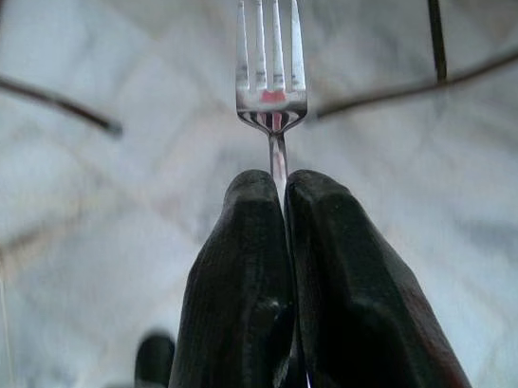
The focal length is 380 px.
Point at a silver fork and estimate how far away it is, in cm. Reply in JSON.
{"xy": [272, 109], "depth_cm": 12.2}
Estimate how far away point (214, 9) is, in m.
0.863
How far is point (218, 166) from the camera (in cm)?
73.8
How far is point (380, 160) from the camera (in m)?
0.798
